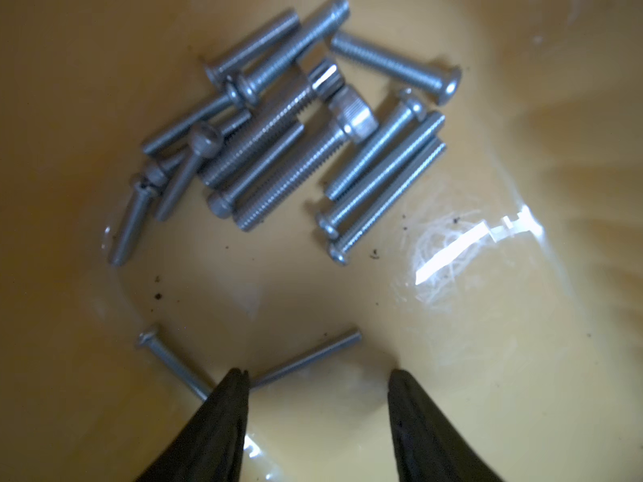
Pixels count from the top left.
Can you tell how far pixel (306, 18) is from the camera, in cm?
6.8
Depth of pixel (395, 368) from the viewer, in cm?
9.7
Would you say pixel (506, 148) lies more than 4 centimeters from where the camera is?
Yes.
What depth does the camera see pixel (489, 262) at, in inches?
3.3
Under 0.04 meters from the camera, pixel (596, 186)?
No.
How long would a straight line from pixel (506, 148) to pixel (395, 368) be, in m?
0.074
